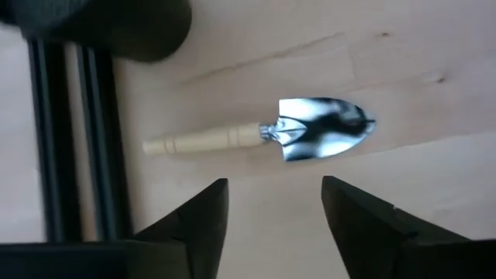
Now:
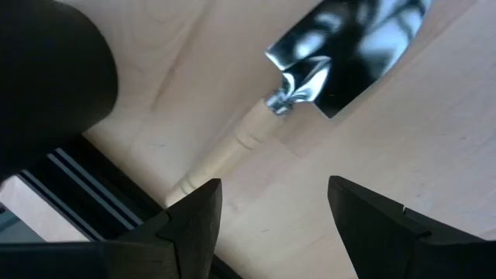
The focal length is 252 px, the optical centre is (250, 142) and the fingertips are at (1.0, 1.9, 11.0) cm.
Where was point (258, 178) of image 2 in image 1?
[218, 170]
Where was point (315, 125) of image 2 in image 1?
[275, 159]
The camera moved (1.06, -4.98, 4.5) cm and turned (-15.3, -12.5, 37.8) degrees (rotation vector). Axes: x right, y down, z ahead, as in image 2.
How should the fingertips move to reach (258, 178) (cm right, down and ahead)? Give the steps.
Match in image 1: (218, 170)
Lens distortion: small
Corrected for the turn = (218, 170) rotated by (15.3, 12.5, -37.8) degrees = (272, 103)
Shift in y = 103 − 178 = -75 px
Pixels from centre = 103 − 142 = -39 px
Depth = (focal length × move down − pixels from centre × move ahead) / shift = (252 × (-4.98) − (-39) × 4.5) / (-75) = (-1254.96 − (-175.5)) / (-75) = -1079.46 / (-75) = 14.4 cm
Right of the camera = (x − centre x) × depth / focal length = (258 − 250) × 14.4 / 252 = 0.5 cm
Down from the camera = (y − centre y) × depth / focal length = (178 − 142) × 14.4 / 252 = 2.1 cm
From the fingertips = (right, down, depth) − fingertips = (0.5, 2.1, 14.4) − (1.0, 1.9, 11.0) = (-0.5, 0.2, 3.4) cm
Between the fingers? no
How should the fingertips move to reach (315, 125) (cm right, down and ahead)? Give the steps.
Match in image 1: (275, 159)
Lens distortion: small
Corrected for the turn = (275, 159) rotated by (15.3, 12.5, -37.8) degrees = (313, 56)
Shift in y = 56 − 125 = -69 px
Pixels from centre = 56 − 142 = -86 px
Depth = (focal length × move down − pixels from centre × move ahead) / shift = (252 × (-4.98) − (-86) × 4.5) / (-69) = (-1254.96 − (-387)) / (-69) = -867.96 / (-69) = 12.6 cm
Right of the camera = (x − centre x) × depth / focal length = (315 − 250) × 12.6 / 252 = 3.2 cm
Down from the camera = (y − centre y) × depth / focal length = (125 − 142) × 12.6 / 252 = -0.8 cm
From the fingertips = (right, down, depth) − fingertips = (3.2, -0.8, 12.6) − (1.0, 1.9, 11.0) = (2.2, -2.7, 1.6) cm
Between the fingers? no
